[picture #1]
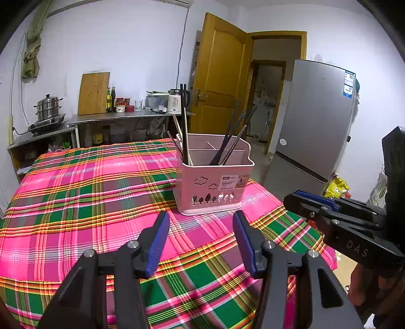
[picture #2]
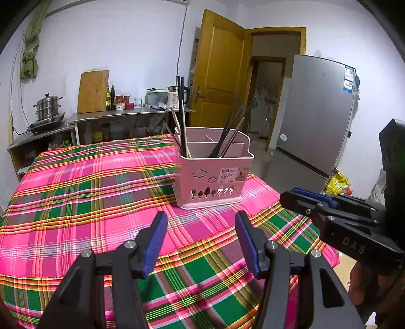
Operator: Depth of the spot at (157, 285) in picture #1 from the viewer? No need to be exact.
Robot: The spot at (157, 285) in picture #1 is at a depth of 7 inches.
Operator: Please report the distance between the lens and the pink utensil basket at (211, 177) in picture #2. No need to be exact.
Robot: Measured from the camera, the pink utensil basket at (211, 177) in picture #2 is 11 inches away.
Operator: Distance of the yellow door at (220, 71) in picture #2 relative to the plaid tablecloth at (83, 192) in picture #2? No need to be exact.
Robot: In the real scene, the plaid tablecloth at (83, 192) in picture #2 and the yellow door at (220, 71) in picture #2 are separated by 69 inches, point to point.
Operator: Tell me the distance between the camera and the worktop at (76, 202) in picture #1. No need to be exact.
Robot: From the lens, the worktop at (76, 202) in picture #1 is about 10 inches away.
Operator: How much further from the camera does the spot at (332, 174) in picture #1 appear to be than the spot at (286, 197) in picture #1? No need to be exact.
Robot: Relative to the spot at (286, 197) in picture #1, the spot at (332, 174) in picture #1 is further back by 26 inches.
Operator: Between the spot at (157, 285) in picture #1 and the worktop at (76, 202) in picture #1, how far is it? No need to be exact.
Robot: In the real scene, the worktop at (76, 202) in picture #1 and the spot at (157, 285) in picture #1 are separated by 10 inches, point to point.
